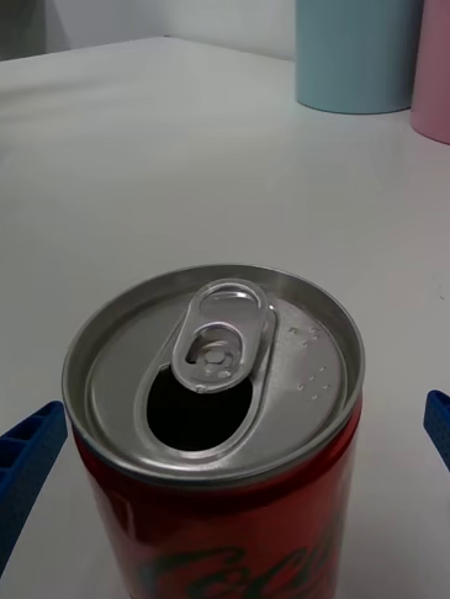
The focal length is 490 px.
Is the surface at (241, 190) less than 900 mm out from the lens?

yes

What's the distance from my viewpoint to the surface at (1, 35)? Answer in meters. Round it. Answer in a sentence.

The distance between the lens and the surface at (1, 35) is 2.06 m.

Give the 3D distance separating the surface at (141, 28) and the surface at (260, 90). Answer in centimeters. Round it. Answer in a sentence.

The distance from the surface at (141, 28) to the surface at (260, 90) is 66 cm.

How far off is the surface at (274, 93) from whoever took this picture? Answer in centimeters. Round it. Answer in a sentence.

Along the camera's viewing axis, the surface at (274, 93) is 61 cm out.

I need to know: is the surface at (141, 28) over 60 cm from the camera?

yes

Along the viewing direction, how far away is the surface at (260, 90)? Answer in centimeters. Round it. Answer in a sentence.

Relative to the camera, the surface at (260, 90) sits at a depth of 62 cm.

